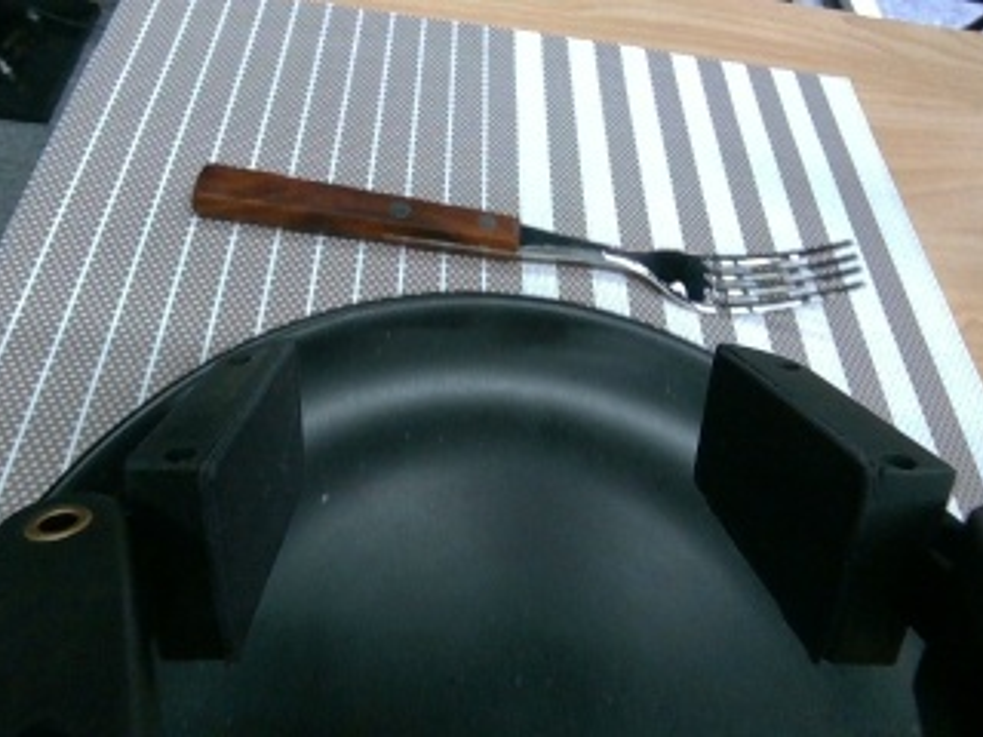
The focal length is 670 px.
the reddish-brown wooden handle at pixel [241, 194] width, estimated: 15 millimeters
